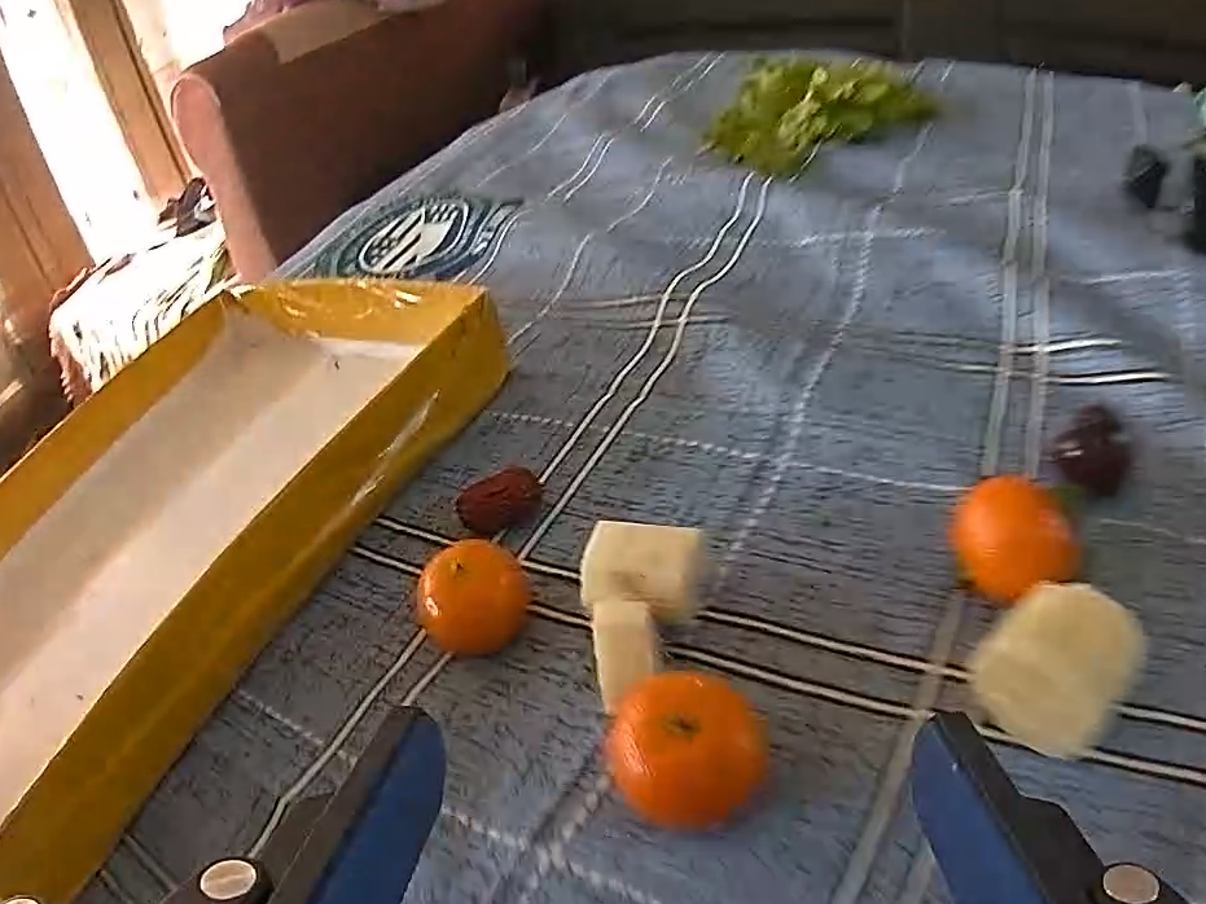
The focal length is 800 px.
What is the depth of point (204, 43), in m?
2.28
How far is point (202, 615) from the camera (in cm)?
22.2
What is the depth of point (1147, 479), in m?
0.23
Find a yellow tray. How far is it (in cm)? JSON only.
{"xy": [49, 665], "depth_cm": 26.2}
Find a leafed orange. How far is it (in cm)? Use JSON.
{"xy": [466, 600], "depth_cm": 22.4}
